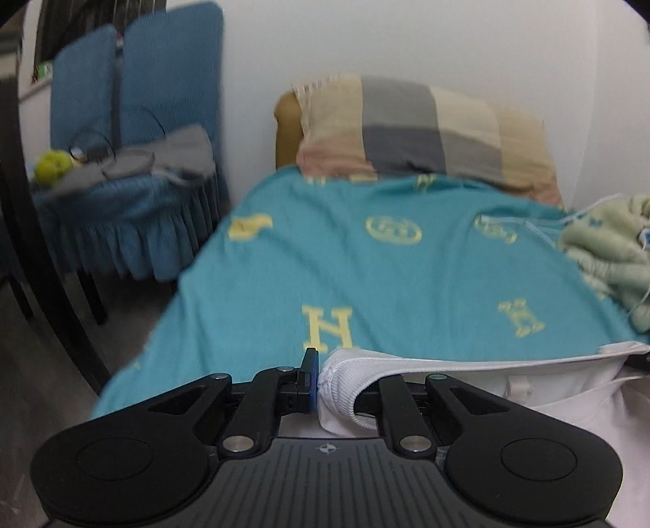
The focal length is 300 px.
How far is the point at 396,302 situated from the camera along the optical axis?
215mm

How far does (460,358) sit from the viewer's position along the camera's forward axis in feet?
0.568

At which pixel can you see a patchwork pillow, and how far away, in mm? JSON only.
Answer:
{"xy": [427, 130], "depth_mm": 518}

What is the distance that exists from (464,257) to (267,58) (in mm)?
786

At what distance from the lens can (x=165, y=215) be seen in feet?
1.770

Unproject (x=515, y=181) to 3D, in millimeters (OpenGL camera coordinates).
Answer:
(403, 220, -534)

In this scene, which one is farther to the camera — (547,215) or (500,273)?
(547,215)

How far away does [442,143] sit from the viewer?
1.687 ft

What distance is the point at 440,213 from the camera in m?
0.363

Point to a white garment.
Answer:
(561,390)

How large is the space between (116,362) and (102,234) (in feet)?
1.021

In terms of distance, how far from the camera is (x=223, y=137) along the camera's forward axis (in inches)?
31.67

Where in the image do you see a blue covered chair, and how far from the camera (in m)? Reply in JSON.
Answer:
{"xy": [169, 88], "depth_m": 0.655}

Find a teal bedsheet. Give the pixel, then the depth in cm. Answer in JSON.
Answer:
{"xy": [366, 264], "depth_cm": 25.0}

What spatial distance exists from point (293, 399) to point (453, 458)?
5.7 cm

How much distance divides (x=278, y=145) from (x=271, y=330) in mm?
619

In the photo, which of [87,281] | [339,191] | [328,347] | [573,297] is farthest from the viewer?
[87,281]

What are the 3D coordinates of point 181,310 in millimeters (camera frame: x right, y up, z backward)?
(-105, -19, -199)

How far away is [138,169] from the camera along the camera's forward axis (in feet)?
1.488

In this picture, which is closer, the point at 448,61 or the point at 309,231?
the point at 309,231

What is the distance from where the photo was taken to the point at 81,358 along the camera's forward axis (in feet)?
1.372
